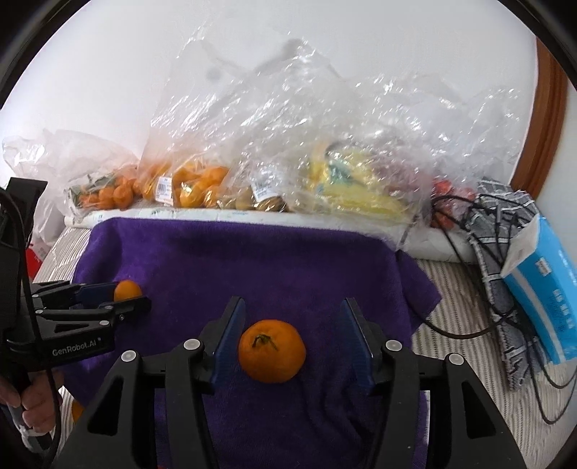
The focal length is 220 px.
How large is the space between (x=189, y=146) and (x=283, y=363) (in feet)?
0.95

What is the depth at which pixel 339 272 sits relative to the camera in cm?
19.1

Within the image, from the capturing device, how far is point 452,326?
0.514 feet

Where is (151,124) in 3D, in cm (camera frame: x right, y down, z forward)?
(-20.8, -17.9, 24.3)

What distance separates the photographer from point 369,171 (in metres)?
0.20

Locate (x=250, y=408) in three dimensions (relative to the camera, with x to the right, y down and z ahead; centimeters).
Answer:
(-2.9, 11.4, 12.3)

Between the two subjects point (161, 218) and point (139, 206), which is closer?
point (161, 218)

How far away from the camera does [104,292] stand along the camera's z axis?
0.513ft

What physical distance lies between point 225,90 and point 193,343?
0.28 m

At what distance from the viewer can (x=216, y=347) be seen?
0.07 meters

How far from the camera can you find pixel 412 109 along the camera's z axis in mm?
181

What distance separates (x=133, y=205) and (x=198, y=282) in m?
0.24

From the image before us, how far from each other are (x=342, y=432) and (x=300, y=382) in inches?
1.89

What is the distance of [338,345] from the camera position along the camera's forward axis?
152 millimetres

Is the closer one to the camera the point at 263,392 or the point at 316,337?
the point at 263,392

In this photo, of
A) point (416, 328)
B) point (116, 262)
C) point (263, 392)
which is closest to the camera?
point (263, 392)

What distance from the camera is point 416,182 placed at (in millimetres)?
171

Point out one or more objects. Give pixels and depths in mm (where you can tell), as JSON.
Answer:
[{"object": "towel", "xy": [252, 260], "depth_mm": 208}, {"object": "blue box", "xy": [545, 299]}, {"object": "stemmed orange", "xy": [271, 356], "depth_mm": 119}]
